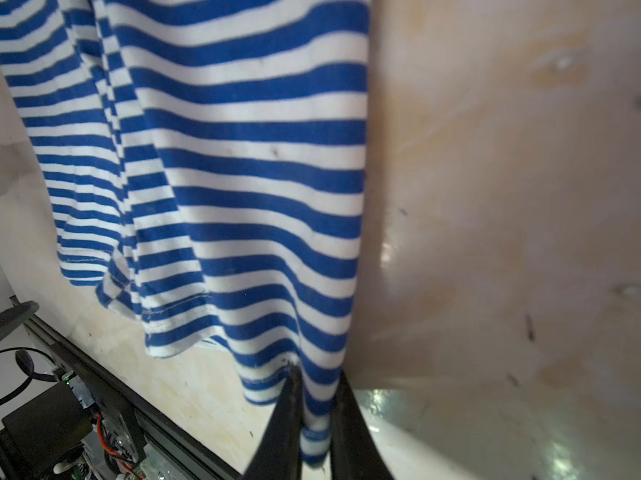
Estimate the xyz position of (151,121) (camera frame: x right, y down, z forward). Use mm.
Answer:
(-43, -29, 67)

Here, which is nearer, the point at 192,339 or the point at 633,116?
the point at 633,116

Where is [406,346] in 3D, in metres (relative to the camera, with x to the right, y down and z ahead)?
(0.024, 0.028, 0.077)

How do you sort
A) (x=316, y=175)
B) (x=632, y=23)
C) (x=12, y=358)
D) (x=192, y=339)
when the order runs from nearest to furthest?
(x=632, y=23) < (x=316, y=175) < (x=192, y=339) < (x=12, y=358)

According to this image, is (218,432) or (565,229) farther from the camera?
(218,432)

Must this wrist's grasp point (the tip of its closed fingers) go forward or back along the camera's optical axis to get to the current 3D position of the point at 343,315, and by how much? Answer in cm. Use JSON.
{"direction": "back", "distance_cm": 2.1}

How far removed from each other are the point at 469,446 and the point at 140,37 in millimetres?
131

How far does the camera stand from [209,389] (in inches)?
6.15

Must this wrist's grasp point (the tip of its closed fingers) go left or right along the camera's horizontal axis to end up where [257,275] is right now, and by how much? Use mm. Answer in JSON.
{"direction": "left", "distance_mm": 17}

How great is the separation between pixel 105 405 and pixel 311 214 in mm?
338

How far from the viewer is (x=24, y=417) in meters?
0.259

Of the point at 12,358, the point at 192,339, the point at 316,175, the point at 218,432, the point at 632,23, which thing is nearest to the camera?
the point at 632,23

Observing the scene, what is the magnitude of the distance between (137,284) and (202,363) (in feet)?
0.226

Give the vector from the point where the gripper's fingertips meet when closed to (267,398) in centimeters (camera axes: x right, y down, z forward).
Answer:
(-1.7, 0.7, 0.4)

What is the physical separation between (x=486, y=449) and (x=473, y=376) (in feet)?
0.072

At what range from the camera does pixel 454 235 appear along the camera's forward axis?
2.37 inches

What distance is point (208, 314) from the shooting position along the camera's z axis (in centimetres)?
11.1

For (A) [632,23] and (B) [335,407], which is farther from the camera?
(B) [335,407]

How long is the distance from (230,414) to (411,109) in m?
0.168

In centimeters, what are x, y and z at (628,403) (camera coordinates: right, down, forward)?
(6.0, 3.0, 5.5)

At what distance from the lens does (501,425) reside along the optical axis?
2.79 inches

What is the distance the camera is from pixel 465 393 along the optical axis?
0.073 metres

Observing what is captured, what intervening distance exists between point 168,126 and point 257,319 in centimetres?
6.0

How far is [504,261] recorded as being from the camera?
5.7cm

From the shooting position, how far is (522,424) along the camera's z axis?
68 mm

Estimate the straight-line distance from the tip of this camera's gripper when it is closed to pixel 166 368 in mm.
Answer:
135

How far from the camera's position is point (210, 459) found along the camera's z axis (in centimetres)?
19.2
